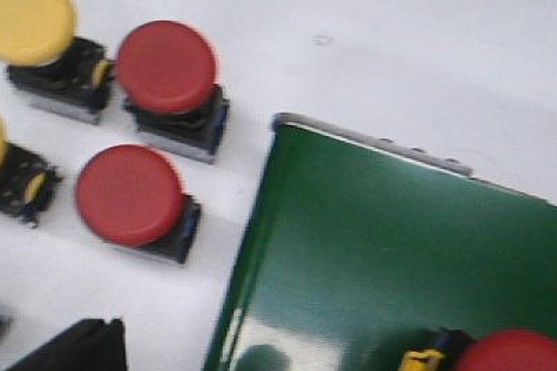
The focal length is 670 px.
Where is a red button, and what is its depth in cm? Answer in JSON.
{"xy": [167, 63], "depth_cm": 25.6}
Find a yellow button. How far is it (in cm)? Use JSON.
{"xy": [22, 11], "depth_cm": 25.4}
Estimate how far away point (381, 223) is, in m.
0.260
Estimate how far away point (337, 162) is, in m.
0.263
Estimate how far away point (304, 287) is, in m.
0.251
